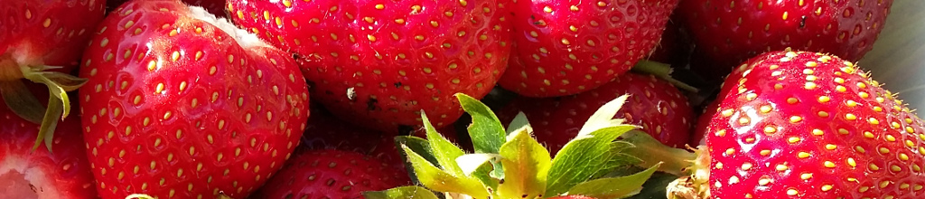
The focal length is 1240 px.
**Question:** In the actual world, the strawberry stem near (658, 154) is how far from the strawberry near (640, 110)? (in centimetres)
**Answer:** 1.5 cm

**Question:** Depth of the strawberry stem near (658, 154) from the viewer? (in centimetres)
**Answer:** 17.8 cm

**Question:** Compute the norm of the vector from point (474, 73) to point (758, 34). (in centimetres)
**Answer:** 4.8 cm

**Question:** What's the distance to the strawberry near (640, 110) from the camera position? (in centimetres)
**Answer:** 19.2 cm

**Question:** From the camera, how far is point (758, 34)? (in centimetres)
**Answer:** 19.0 cm

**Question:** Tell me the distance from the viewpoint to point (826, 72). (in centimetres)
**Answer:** 17.2 cm

